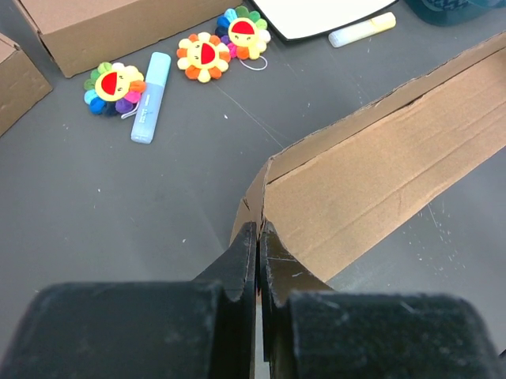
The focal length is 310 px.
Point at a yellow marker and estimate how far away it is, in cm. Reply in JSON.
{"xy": [349, 35], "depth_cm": 44.5}
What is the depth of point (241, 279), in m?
0.08
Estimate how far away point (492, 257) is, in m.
0.39
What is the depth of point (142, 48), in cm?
39.2
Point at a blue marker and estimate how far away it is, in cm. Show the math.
Position in the image: (145, 124)
Endpoints: (141, 95), (161, 100)
Span in pixels = sqrt((161 - 141)^2 + (100 - 95)^2) = 21 px
Actual span: about 2.3 cm
Depth = focal length * actual span / span in pixels = 310 * 2.3 / 21 = 34.0 cm
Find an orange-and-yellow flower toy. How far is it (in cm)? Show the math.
Position in the image: (202, 54)
Endpoints: (177, 50), (227, 63)
Span in pixels = sqrt((227 - 177)^2 + (63 - 50)^2) = 52 px
Actual span: about 6.4 cm
Depth = focal length * actual span / span in pixels = 310 * 6.4 / 52 = 38.2 cm
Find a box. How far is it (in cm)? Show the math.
Position in the image: (349, 183)
Endpoints: (353, 114), (423, 206)
Span in pixels = sqrt((423 - 353)^2 + (206 - 114)^2) = 116 px
Actual span: about 6.9 cm
Depth = focal length * actual span / span in pixels = 310 * 6.9 / 116 = 18.4 cm
